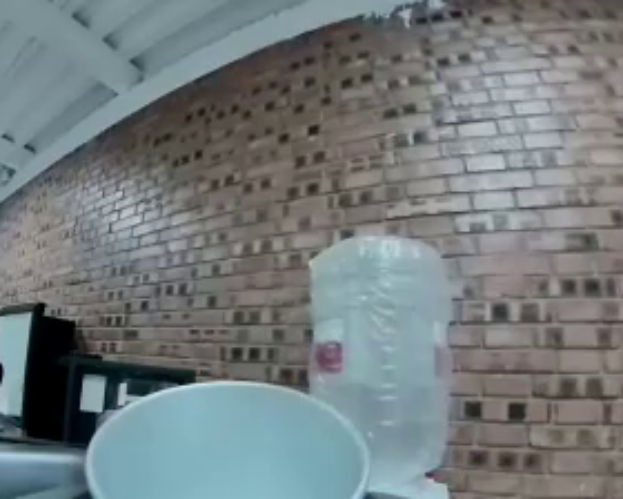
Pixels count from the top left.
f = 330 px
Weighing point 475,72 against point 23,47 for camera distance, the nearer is point 475,72.
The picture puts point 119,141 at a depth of 1.69 m.
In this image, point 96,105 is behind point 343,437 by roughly 1.95 m.
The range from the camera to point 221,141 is 1.35 m.
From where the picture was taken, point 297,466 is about 0.09 m away.
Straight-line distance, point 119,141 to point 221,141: 0.79 m.
